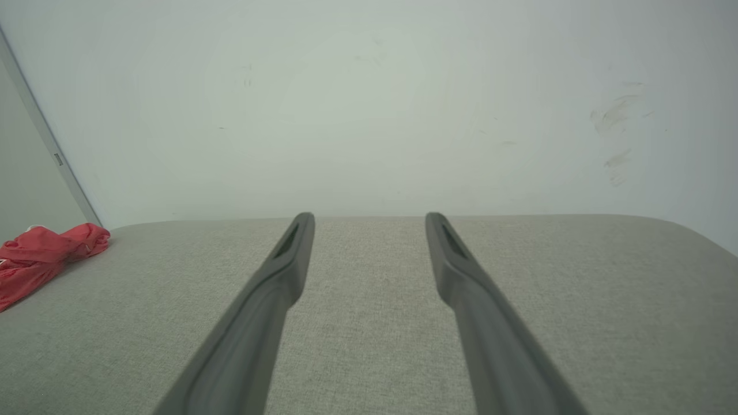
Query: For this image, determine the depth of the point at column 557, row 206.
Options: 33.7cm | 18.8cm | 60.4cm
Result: 60.4cm
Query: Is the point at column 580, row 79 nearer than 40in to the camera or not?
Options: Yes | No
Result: Yes
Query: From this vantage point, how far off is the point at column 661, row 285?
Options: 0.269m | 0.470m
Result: 0.269m
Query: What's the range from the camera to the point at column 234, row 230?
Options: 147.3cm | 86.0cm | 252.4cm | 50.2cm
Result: 50.2cm
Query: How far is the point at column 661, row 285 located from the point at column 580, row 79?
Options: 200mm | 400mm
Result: 400mm
